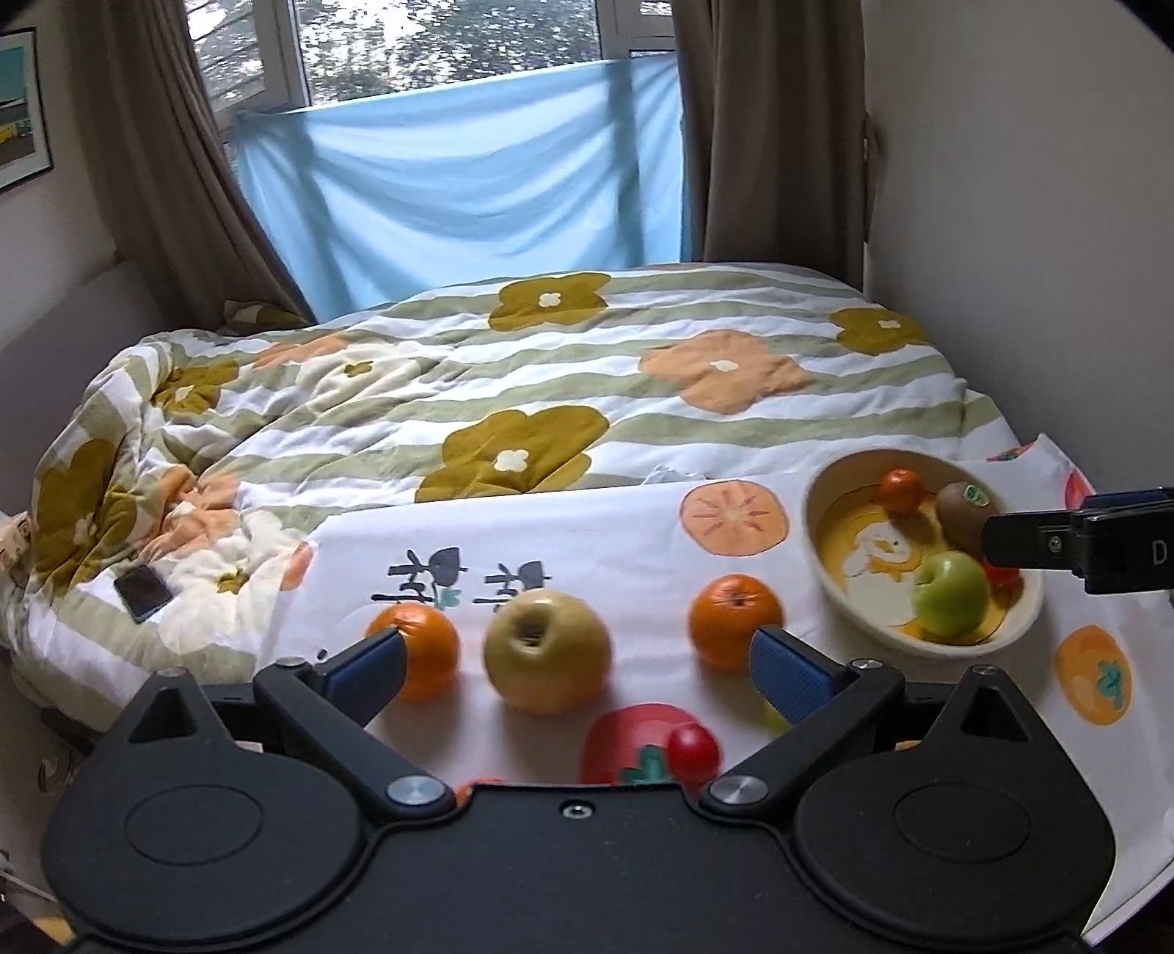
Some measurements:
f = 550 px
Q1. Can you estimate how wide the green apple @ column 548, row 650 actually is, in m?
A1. 0.071 m

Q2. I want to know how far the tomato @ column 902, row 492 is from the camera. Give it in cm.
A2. 37.1 cm

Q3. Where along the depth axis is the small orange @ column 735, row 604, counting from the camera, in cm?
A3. 30.1 cm

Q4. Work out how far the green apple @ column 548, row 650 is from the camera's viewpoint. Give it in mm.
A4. 278 mm

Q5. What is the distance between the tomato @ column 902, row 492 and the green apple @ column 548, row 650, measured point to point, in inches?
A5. 11.7 in

